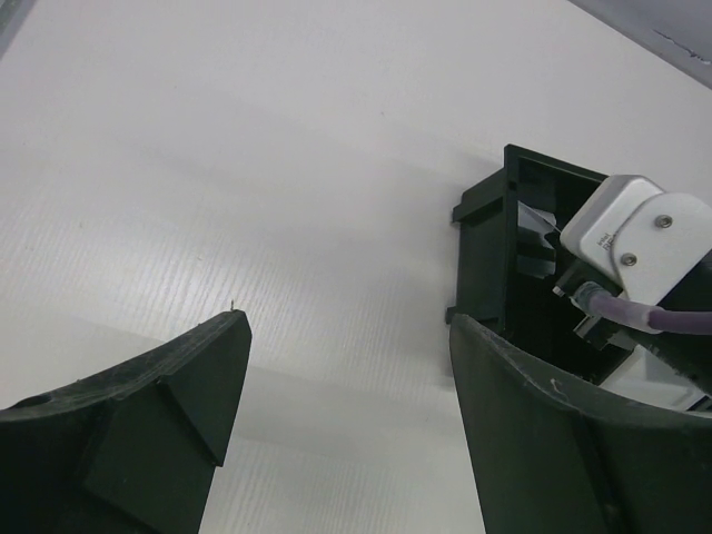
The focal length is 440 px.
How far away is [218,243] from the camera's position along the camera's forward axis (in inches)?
12.27

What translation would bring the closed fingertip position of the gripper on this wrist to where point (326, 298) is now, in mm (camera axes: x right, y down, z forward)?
(-21, 5, 182)

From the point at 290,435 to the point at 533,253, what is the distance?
0.26 m

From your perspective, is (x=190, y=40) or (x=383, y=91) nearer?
(x=190, y=40)

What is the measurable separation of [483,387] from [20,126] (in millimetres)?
334

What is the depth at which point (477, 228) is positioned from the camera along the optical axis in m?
0.35

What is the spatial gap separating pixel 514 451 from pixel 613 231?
0.13 meters

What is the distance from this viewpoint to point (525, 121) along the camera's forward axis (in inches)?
17.12

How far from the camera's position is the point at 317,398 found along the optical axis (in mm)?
315

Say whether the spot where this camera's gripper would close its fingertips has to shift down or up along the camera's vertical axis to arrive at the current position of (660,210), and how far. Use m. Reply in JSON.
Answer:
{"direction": "up", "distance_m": 0.041}

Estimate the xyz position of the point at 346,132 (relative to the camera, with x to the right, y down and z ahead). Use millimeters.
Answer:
(-12, -116, 364)

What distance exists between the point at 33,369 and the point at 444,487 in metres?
0.29

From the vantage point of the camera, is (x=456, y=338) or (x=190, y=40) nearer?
(x=456, y=338)

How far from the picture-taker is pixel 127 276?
0.945 ft

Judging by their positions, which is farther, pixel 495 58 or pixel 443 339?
pixel 495 58

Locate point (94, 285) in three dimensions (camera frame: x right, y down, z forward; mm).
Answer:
(-173, 9, 280)

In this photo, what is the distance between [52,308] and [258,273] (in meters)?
0.13

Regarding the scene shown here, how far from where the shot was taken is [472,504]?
1.115 feet

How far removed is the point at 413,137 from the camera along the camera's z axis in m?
0.39

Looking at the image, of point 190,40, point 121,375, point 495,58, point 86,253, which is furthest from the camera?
point 495,58

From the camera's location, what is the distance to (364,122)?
1.217 ft

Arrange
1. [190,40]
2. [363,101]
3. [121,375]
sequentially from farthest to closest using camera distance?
[363,101], [190,40], [121,375]

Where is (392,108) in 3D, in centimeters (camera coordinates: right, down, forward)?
(2.8, -14.4, 38.4)

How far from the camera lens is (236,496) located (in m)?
0.28

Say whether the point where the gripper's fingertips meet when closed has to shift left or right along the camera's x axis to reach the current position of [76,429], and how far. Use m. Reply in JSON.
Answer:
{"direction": "left", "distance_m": 0.036}

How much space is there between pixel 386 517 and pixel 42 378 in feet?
0.81

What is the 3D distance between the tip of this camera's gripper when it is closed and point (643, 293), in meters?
0.13
